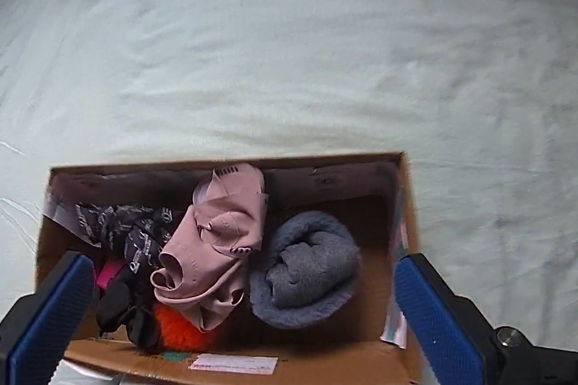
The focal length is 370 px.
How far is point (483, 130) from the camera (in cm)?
31.0
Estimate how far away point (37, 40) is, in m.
0.544
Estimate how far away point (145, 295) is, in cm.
28.8
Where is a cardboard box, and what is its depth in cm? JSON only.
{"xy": [342, 353], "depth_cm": 25.4}
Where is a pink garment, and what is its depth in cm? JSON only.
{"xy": [201, 274], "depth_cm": 24.7}
